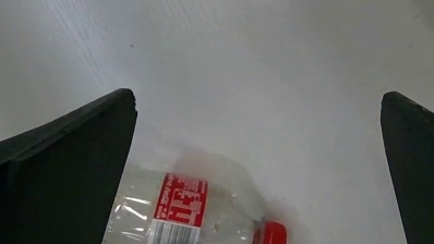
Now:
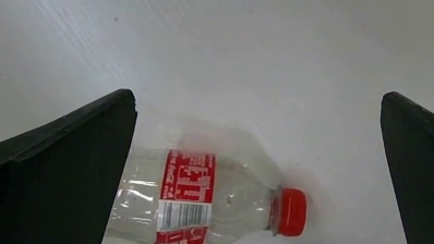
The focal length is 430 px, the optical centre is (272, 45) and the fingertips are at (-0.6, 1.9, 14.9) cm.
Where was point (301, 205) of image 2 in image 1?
[281, 238]
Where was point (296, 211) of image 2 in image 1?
out of view
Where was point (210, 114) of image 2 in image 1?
[207, 143]
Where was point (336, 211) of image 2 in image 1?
out of view
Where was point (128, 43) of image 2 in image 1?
[139, 68]
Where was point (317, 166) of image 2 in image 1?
[300, 202]
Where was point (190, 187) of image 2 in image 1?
[182, 210]
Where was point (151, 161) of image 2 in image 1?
[146, 181]
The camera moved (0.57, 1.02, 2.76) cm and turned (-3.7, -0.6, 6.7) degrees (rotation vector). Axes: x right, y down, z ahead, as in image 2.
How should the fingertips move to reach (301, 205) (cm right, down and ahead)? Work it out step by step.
Match in image 1: (281, 238)
Lens distortion: small
Corrected for the turn = (281, 238) rotated by (3.7, 0.6, -6.7) degrees = (305, 203)
Parallax in x = 305 - 301 = 4 px, too small to triangulate
Depth ≈ 28.8 cm
Right of the camera = (x - centre x) × depth / focal length = (301 - 272) × 28.8 / 430 = 1.9 cm
Down from the camera = (y - centre y) × depth / focal length = (205 - 45) × 28.8 / 430 = 10.7 cm
Offset = (right, down, depth) - fingertips = (1.9, 10.7, 28.8) - (-0.6, 1.9, 14.9) = (2.5, 8.8, 13.9) cm
Between the fingers? no
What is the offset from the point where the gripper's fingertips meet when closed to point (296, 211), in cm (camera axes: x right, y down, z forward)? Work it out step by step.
Match in image 1: out of view, so can't triangulate
Depth ≈ 28.5 cm
Right of the camera = (x - centre x) × depth / focal length = (296 - 272) × 28.5 / 430 = 1.6 cm
Down from the camera = (y - centre y) × depth / focal length = (211 - 45) × 28.5 / 430 = 11.0 cm
Offset = (right, down, depth) - fingertips = (1.6, 11.0, 28.5) - (-0.6, 1.9, 14.9) = (2.2, 9.1, 13.6) cm
Between the fingers? no
